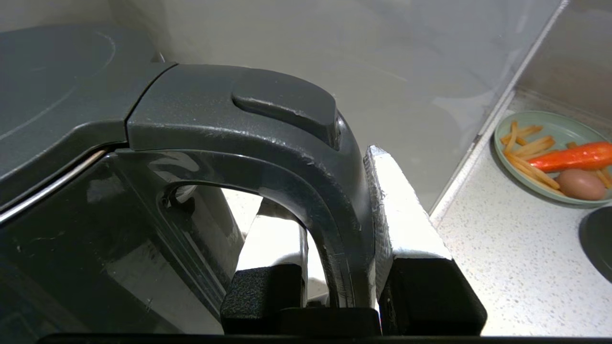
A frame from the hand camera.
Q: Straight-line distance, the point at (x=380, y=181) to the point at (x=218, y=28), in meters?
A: About 0.355 m.
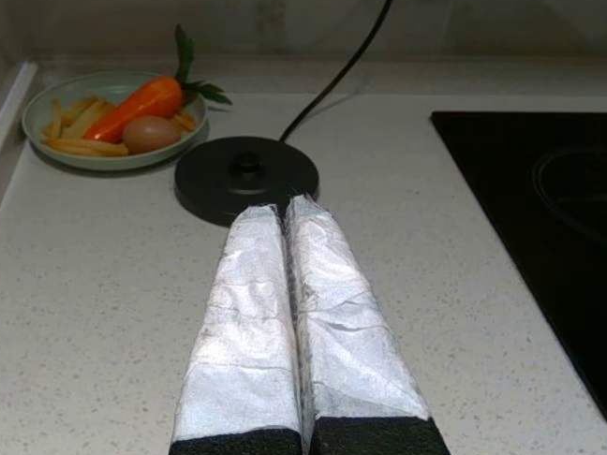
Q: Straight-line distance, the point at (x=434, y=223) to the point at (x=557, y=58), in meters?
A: About 0.367 m.
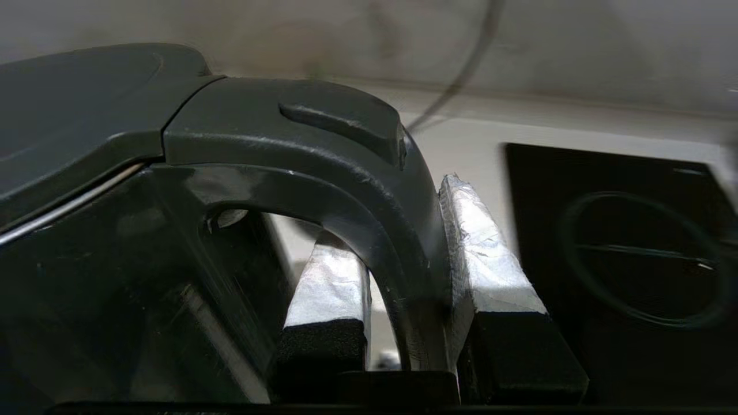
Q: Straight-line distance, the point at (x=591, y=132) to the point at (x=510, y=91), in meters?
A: About 0.150 m.
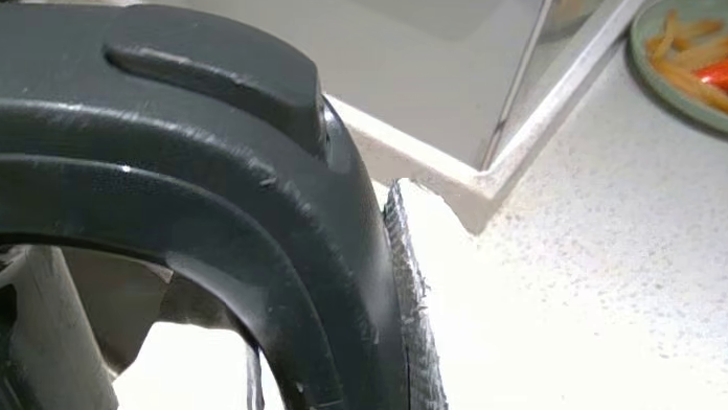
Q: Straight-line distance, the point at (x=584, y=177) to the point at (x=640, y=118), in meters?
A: About 0.100 m.
